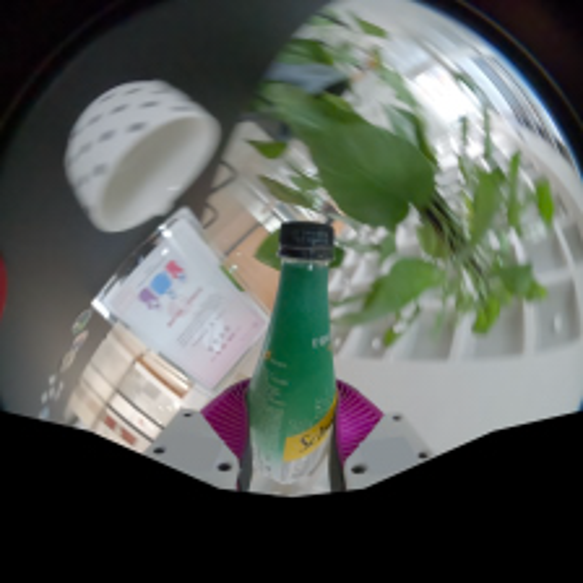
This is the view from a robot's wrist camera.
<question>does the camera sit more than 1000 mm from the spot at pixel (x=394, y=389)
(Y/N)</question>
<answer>Y</answer>
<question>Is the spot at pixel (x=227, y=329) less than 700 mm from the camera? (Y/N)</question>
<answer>Y</answer>
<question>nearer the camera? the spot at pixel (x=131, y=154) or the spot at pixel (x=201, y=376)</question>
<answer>spot at pixel (x=131, y=154)</answer>
